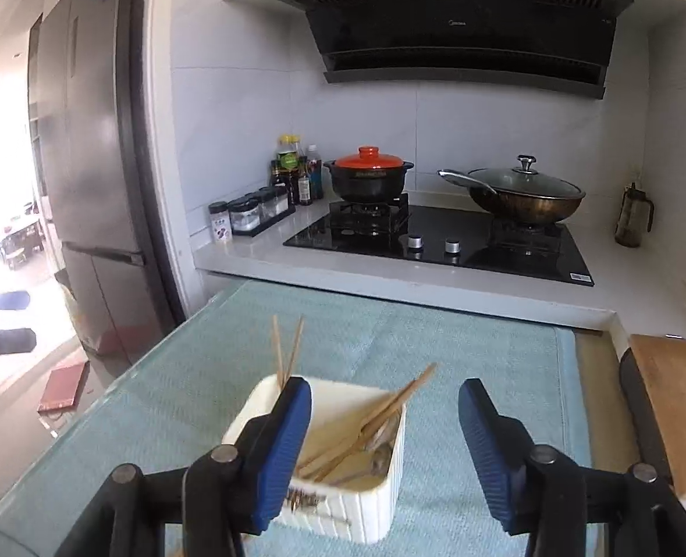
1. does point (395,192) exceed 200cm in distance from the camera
nope
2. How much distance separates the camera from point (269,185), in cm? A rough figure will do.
approximately 122cm
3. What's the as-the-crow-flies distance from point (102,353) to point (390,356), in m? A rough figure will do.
approximately 1.70m
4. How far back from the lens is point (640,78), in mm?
approximately 696mm
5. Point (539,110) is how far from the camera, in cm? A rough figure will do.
approximately 91cm
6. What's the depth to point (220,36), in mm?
approximately 826mm
